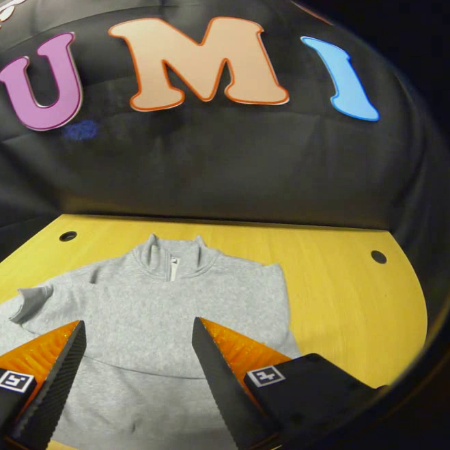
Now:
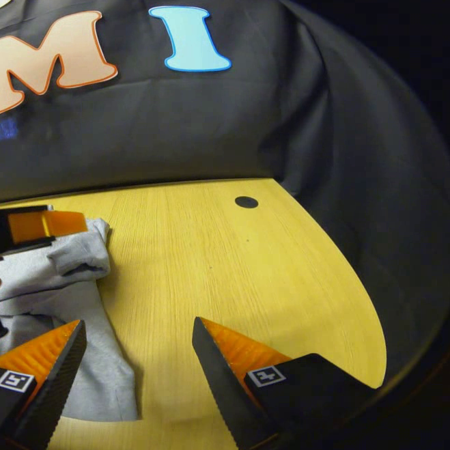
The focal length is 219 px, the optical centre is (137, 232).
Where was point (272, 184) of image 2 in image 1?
[390, 238]
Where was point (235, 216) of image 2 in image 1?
[373, 270]
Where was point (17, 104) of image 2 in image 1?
[174, 104]
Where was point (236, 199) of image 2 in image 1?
[371, 253]
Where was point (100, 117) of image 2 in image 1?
[271, 144]
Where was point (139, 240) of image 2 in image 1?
[318, 293]
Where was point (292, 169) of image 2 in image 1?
[402, 223]
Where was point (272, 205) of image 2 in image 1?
[395, 261]
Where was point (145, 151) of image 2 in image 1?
[306, 190]
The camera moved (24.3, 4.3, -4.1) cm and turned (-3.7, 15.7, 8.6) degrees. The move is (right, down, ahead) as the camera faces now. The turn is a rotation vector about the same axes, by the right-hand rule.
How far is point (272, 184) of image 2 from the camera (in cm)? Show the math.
Match in image 1: (390, 238)
Lens distortion: too large to triangulate
Depth ≈ 54.0 cm
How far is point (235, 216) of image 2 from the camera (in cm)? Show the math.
Match in image 1: (373, 270)
Lens distortion: too large to triangulate
Depth ≈ 43.6 cm
